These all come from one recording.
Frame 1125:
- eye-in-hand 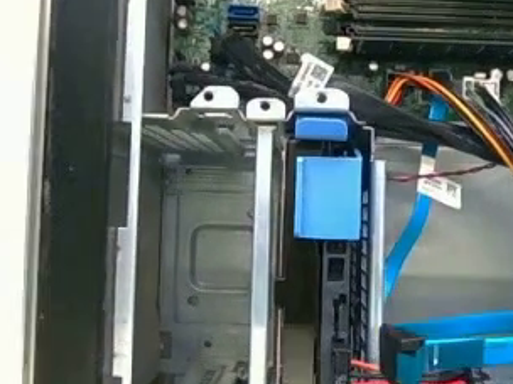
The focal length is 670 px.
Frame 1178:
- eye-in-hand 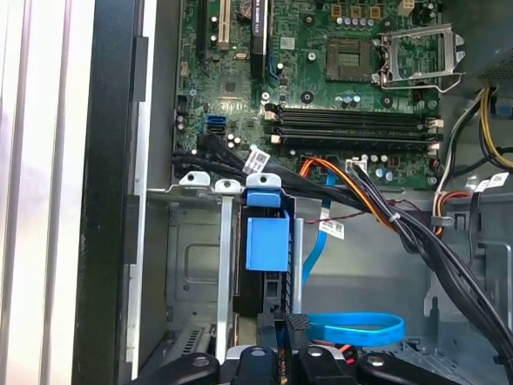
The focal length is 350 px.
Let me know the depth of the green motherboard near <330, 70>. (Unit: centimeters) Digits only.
32.2
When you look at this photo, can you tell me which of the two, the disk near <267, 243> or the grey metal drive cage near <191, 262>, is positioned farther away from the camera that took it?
grey metal drive cage
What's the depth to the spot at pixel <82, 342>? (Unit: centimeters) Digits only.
14.9
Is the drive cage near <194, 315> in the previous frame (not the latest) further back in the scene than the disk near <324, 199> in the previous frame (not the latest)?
yes
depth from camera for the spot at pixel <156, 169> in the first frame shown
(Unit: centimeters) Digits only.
35.1
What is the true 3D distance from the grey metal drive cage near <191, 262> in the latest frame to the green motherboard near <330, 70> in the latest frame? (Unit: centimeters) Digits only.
22.1
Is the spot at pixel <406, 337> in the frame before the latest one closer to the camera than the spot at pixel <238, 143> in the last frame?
yes
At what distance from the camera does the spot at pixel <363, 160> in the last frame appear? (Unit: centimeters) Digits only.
29.8
